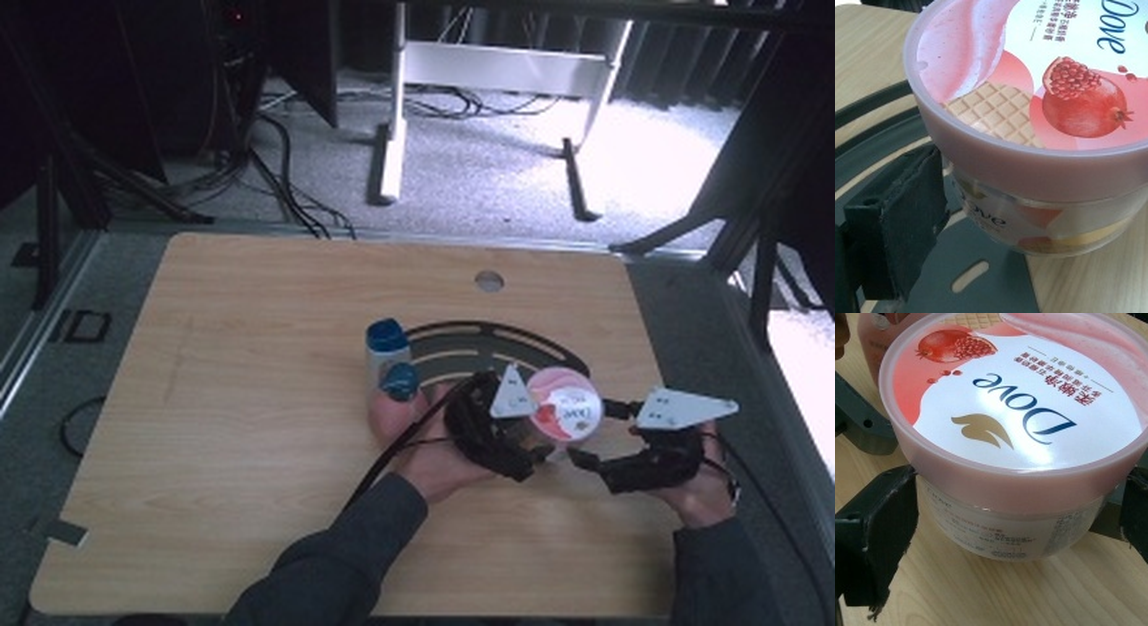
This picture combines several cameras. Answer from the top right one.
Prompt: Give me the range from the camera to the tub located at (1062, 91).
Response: ~7.0 centimetres.

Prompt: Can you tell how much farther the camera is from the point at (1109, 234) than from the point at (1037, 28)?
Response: ~2.7 centimetres.

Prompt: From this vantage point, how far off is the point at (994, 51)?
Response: ~8.0 centimetres.

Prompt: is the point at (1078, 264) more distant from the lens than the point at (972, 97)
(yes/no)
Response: Yes.

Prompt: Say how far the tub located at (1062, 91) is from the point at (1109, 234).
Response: ~6.6 centimetres.

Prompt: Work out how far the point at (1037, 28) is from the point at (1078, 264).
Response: ~14.6 centimetres.

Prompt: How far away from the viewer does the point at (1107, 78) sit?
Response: ~7.1 centimetres.

